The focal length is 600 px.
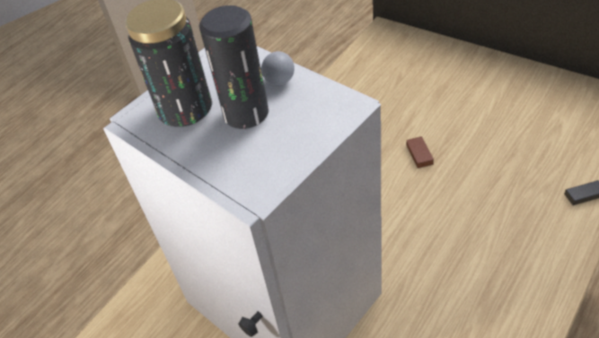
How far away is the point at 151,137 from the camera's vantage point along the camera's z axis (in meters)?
0.679

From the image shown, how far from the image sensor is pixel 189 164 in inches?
25.41

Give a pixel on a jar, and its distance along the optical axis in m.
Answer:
[169,61], 0.608 m

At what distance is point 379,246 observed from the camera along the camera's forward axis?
88.2 centimetres

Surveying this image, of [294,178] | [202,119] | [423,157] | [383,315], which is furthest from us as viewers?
[423,157]

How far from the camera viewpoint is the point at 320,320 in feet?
2.717

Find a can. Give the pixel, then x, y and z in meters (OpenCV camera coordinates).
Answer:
[234, 65], at (-0.065, -0.104, 0.600)

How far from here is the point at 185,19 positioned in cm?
60.7

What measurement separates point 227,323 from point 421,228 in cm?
38.3

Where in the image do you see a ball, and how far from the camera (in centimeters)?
[277,68], 68.6 centimeters

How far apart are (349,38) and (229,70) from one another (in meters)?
2.130

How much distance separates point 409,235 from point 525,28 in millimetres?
550

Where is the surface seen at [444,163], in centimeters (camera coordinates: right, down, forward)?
(27.6, -1.1, 116.0)

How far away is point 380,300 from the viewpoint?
0.984 meters

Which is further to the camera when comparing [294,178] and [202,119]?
[202,119]

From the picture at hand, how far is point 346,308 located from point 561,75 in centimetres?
74.4

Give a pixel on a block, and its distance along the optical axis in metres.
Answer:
(419, 152), 1.162 metres

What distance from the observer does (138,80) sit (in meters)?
2.377

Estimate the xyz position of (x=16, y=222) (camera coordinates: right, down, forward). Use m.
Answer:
(-1.032, 0.197, 2.147)

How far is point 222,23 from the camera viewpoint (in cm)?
58.1
